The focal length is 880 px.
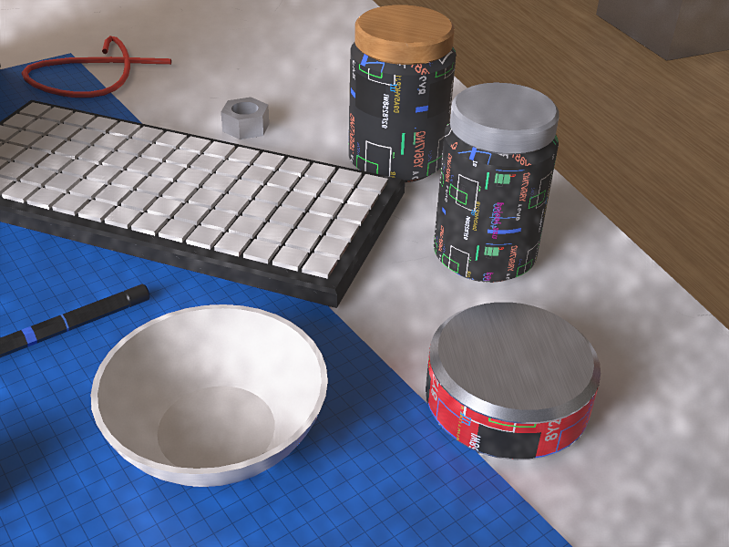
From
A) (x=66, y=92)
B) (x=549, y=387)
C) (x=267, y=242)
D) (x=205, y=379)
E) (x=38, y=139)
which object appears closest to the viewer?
(x=549, y=387)

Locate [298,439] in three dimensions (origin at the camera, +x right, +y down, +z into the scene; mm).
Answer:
(-29, 74, 388)

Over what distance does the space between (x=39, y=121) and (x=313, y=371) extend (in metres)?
0.337

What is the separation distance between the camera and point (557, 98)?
240.9 centimetres

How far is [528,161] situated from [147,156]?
0.271 m

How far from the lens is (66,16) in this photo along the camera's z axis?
0.829m

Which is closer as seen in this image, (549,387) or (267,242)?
(549,387)

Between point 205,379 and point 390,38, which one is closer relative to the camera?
point 205,379

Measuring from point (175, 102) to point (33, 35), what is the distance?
0.192m

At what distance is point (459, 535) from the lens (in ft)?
1.286

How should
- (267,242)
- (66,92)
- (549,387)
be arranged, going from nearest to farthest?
1. (549,387)
2. (267,242)
3. (66,92)

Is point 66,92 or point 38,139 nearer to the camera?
point 38,139

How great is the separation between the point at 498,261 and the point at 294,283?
0.121 m

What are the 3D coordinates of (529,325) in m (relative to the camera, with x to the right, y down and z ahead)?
(0.085, 0.027, 0.451)

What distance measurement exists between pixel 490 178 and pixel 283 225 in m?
0.139

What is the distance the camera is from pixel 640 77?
2.526 metres

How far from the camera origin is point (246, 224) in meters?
0.544

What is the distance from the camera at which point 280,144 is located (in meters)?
0.656

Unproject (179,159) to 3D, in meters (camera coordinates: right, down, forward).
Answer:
(-0.127, -0.078, 0.601)

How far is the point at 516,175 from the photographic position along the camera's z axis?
0.480m

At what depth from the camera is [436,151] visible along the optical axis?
610 millimetres

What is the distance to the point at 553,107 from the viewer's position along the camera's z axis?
1.605ft

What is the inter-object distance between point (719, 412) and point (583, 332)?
0.277ft
